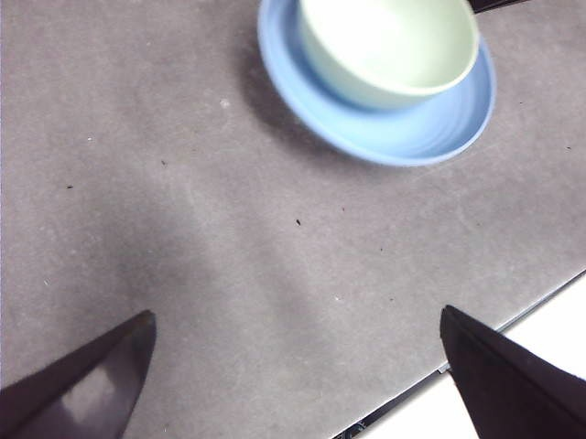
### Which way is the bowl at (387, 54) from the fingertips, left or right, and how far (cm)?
right 8.4 centimetres

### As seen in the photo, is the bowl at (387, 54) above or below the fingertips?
above

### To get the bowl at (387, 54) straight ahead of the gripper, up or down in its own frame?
up

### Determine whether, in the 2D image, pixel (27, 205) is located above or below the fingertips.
above

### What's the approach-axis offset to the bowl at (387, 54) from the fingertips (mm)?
~328 millimetres

